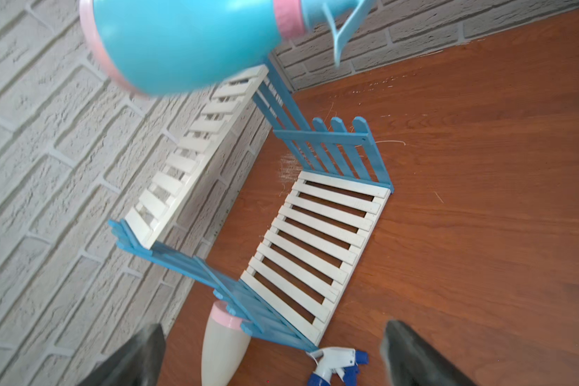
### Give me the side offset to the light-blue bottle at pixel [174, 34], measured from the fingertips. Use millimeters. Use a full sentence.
Taken left-right from the claw, the light-blue bottle at pixel [174, 34] is located 75 millimeters to the left.

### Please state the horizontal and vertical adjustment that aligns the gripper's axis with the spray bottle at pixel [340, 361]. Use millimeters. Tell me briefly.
Move 91 millimeters to the right and 255 millimeters down.

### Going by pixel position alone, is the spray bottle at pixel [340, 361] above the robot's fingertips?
Nope.

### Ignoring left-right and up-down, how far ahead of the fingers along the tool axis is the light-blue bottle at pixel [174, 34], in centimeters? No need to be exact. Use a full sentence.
Looking down the gripper's axis, the fingertips are behind the light-blue bottle at pixel [174, 34] by 14 centimeters.

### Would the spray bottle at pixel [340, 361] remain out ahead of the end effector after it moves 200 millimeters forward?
nope

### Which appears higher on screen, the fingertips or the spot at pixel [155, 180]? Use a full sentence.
The spot at pixel [155, 180] is higher in the image.

